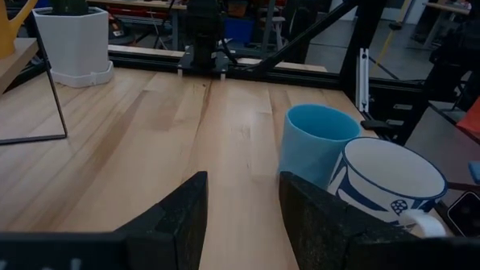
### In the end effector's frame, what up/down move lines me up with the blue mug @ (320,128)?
Down 0.050 m.

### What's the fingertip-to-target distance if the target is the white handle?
0.167 m.

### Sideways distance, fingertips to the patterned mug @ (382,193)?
Right 0.114 m.

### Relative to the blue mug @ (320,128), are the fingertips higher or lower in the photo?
Lower.

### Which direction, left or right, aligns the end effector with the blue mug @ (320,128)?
Right.

